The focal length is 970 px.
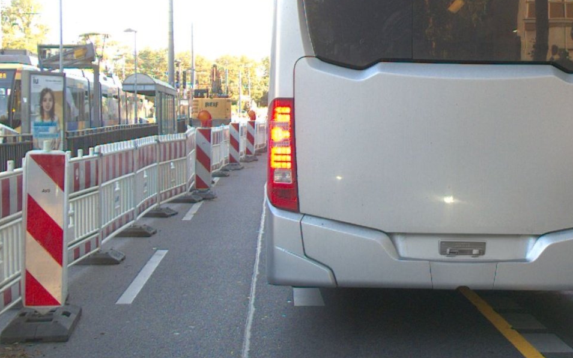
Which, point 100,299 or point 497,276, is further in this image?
point 100,299

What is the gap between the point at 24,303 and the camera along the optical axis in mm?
7010

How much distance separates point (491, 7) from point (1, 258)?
3.67 metres

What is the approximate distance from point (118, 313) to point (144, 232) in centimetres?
456

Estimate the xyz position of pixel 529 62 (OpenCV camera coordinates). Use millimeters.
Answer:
(1527, -693, 5980)

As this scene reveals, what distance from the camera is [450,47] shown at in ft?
19.5

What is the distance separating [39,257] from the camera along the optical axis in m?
6.91

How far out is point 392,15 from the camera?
6.01 metres

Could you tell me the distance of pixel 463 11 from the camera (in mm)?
5953

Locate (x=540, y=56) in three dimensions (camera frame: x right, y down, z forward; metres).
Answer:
(1.59, -0.73, 5.92)

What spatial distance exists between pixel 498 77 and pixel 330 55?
106 centimetres

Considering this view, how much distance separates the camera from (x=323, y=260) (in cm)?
610

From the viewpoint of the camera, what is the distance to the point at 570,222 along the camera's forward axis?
19.5ft

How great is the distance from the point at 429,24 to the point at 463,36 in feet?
0.76

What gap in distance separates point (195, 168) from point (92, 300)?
32.9 ft

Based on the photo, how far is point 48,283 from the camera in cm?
692

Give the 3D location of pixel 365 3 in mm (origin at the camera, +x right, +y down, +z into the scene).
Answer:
(491, -1042, 6003)

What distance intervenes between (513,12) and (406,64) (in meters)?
0.74

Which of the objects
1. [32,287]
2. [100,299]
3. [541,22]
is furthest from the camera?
[100,299]

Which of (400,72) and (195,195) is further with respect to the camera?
(195,195)

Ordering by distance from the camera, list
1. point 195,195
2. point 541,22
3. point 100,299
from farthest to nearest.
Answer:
point 195,195 > point 100,299 > point 541,22

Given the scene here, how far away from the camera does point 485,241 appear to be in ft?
19.6

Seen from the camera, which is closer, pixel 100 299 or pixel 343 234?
pixel 343 234
